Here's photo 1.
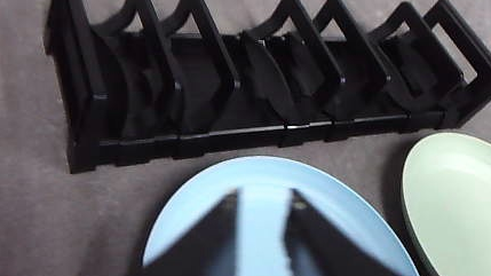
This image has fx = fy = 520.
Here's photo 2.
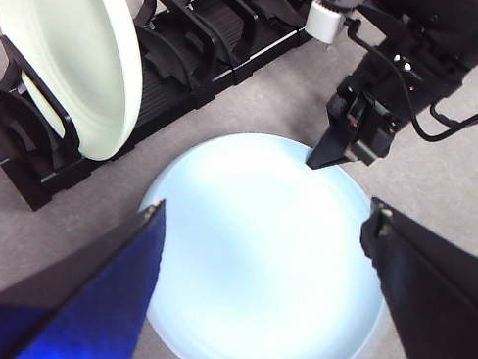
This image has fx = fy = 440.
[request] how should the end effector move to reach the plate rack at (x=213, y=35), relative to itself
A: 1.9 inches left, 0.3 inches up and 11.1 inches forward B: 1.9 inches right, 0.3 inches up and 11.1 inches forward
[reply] A
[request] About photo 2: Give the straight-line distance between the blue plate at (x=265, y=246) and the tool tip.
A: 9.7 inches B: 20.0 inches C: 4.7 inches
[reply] A
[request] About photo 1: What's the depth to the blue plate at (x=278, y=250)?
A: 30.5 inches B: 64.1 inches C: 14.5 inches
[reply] C
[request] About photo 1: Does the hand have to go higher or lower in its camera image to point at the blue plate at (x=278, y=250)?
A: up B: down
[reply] B
